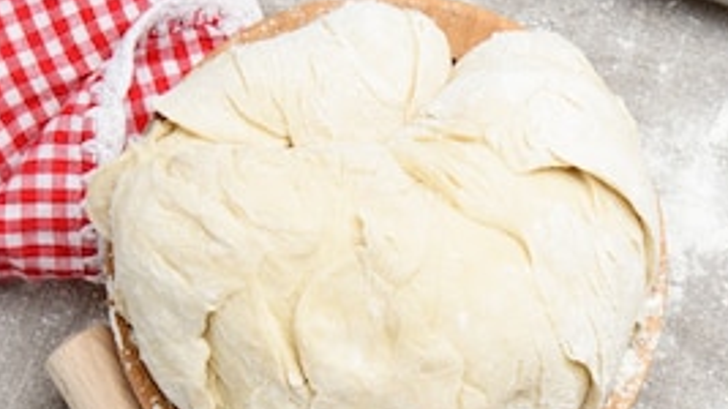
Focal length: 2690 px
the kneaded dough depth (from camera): 67.1 centimetres
